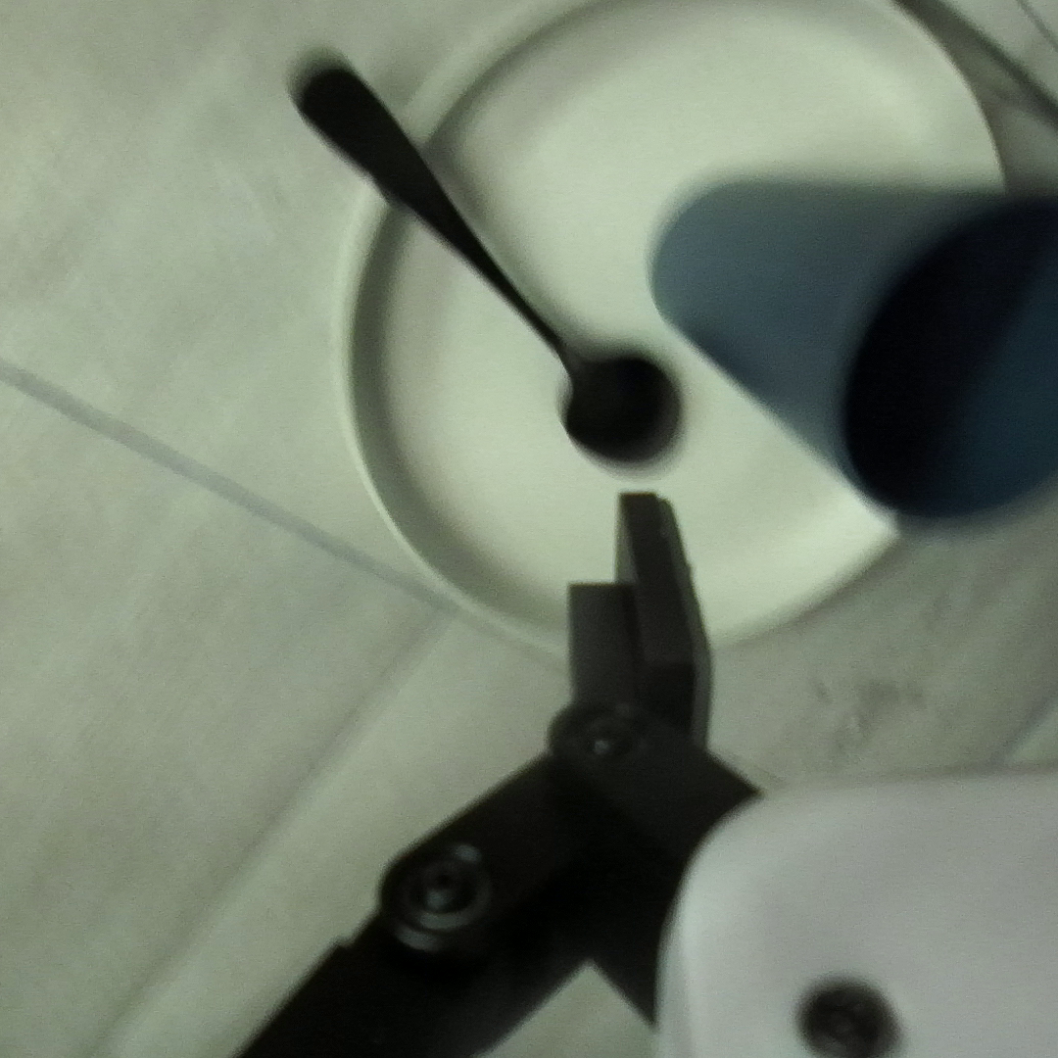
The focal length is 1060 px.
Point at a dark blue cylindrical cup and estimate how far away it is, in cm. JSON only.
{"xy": [925, 317], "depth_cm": 33.0}
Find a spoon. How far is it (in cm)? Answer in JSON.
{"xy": [625, 398], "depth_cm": 37.4}
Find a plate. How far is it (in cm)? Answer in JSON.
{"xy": [664, 97], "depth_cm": 35.1}
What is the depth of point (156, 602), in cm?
37.3
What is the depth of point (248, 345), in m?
0.347
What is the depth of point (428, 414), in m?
0.371
